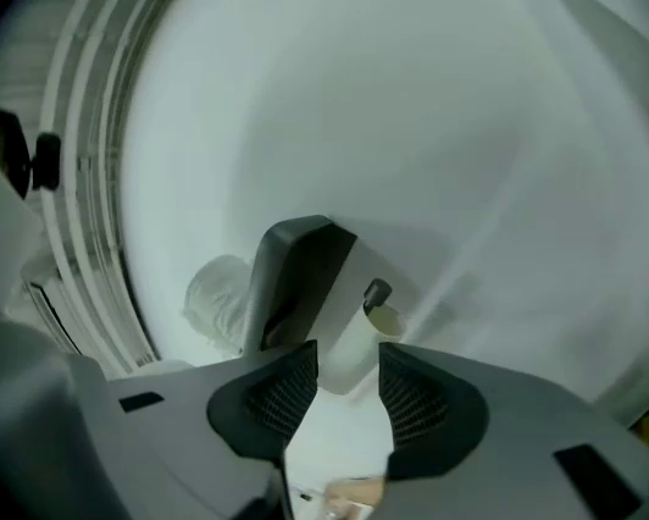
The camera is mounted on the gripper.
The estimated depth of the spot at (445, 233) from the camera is 15.0 cm.
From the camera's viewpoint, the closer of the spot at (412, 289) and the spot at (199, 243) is the spot at (412, 289).
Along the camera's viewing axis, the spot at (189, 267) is 38.2 cm out.
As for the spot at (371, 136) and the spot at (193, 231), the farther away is the spot at (193, 231).
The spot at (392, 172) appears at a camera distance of 15.8 cm.
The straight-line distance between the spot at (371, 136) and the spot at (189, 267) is 44.5 cm.
